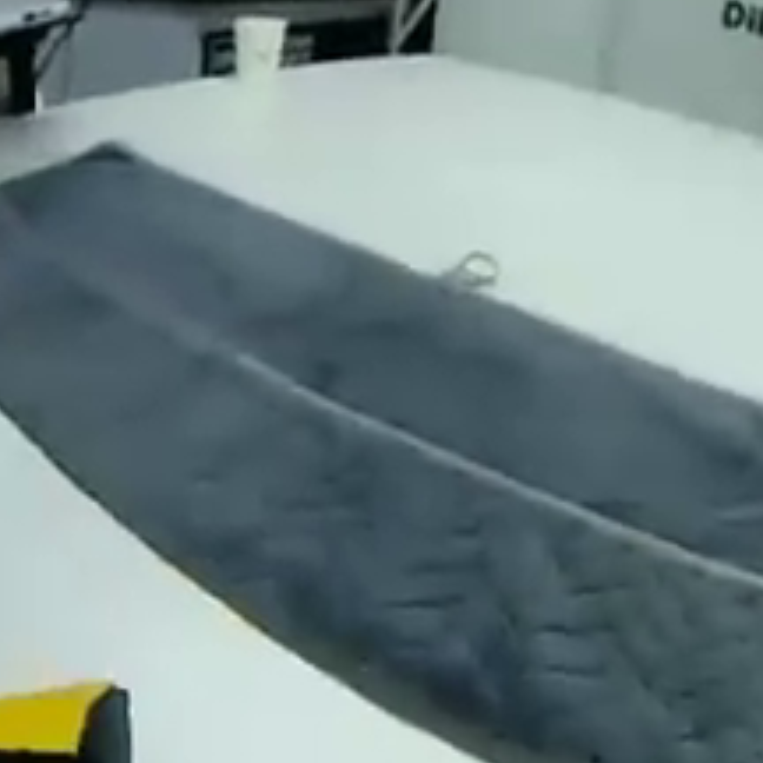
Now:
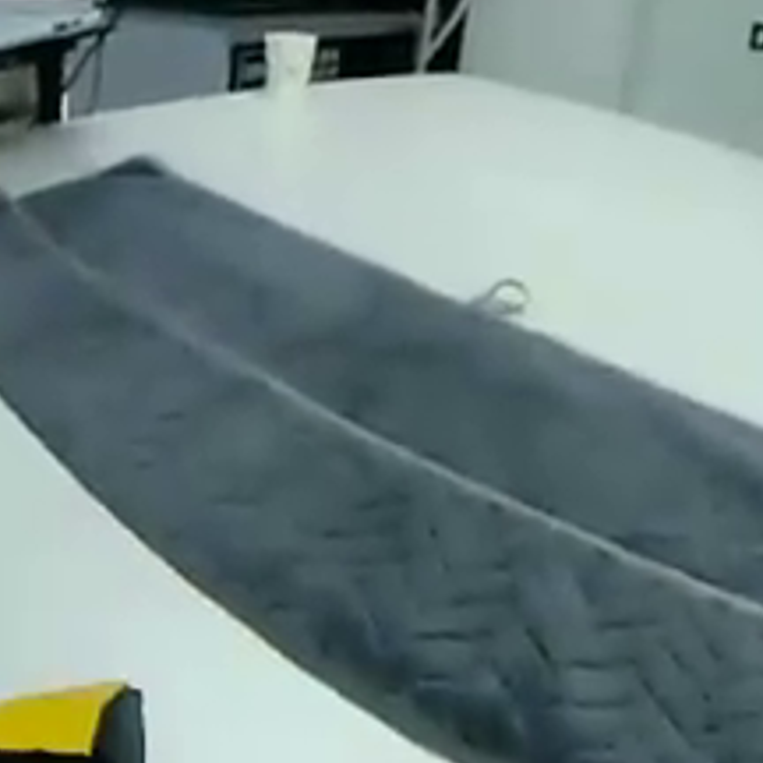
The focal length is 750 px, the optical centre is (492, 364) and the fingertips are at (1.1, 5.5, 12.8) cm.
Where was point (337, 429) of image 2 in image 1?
[305, 402]
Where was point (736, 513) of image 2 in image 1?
[708, 479]
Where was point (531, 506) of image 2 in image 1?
[499, 473]
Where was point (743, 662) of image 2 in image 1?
[719, 626]
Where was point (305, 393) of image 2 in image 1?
[275, 369]
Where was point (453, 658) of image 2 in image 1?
[423, 626]
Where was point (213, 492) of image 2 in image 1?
[185, 470]
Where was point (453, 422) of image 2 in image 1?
[423, 393]
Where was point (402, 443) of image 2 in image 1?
[370, 414]
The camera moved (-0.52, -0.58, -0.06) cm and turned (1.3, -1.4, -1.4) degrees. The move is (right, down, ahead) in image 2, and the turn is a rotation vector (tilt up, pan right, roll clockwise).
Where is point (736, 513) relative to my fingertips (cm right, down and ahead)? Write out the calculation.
In image 1: (708, 479)
Lens distortion: too large to triangulate
Depth ≈ 29.9 cm
Right of the camera ≈ 10.2 cm
Down from the camera ≈ 6.3 cm
Offset = (right, down, depth) - fingertips = (10.2, 6.3, 29.9) - (1.1, 5.5, 12.8) = (9.1, 0.8, 17.1) cm
Between the fingers? no
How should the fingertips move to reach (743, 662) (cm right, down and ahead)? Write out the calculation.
In image 1: (719, 626)
Lens distortion: too large to triangulate
Depth ≈ 22.7 cm
Right of the camera ≈ 8.4 cm
Down from the camera ≈ 10.0 cm
Offset = (right, down, depth) - fingertips = (8.4, 10.0, 22.7) - (1.1, 5.5, 12.8) = (7.3, 4.5, 9.9) cm
Between the fingers? no
